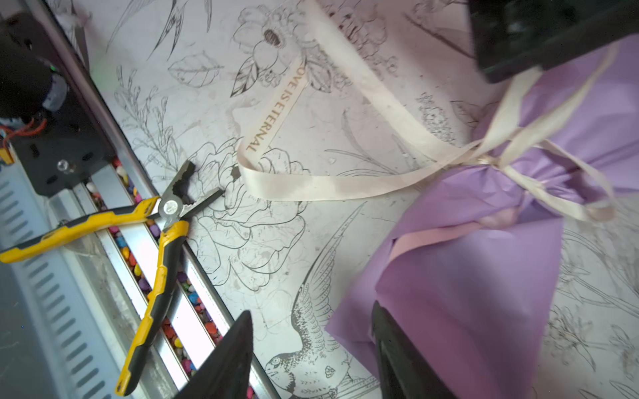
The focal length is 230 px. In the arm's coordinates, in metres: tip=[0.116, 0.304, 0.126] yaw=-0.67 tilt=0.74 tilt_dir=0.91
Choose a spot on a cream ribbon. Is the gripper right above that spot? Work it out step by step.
Cream ribbon: pixel (276, 187)
Going straight down, the gripper lands at: (312, 290)
Gap right in the picture: about -0.035 m
Gap up in the picture: about 0.089 m
Picture right, in the arm's axes = (cos(yaw), sin(yaw)) = (cos(-0.67), sin(-0.67)) = (0.784, -0.621)
Picture up, in the arm's axes = (-sin(yaw), cos(yaw)) = (0.621, 0.784)
Move = gap right * picture right + gap up * picture up = -0.035 * (0.784, -0.621) + 0.089 * (0.621, 0.784) = (0.028, 0.092) m
Goal = tip + move = (0.116, 0.304) + (0.028, 0.092) = (0.144, 0.396) m
Length of the move = sqrt(0.028^2 + 0.092^2) = 0.096 m
Lined up (within 0.02 m)? 0.096 >= 0.02, so no
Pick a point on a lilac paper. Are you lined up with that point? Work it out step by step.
Lilac paper: pixel (464, 291)
Going straight down, the gripper lands at: (312, 290)
Gap right in the picture: about 0.111 m
Gap up in the picture: about 0.003 m
Picture right, in the arm's axes = (cos(yaw), sin(yaw)) = (cos(-0.67), sin(-0.67)) = (0.784, -0.621)
Picture up, in the arm's axes = (-sin(yaw), cos(yaw)) = (0.621, 0.784)
Move = gap right * picture right + gap up * picture up = 0.111 * (0.784, -0.621) + 0.003 * (0.621, 0.784) = (0.089, -0.067) m
Goal = tip + move = (0.116, 0.304) + (0.089, -0.067) = (0.205, 0.237) m
Length of the move = sqrt(0.089^2 + (-0.067)^2) = 0.111 m
Lined up (within 0.02 m)? 0.111 >= 0.02, so no
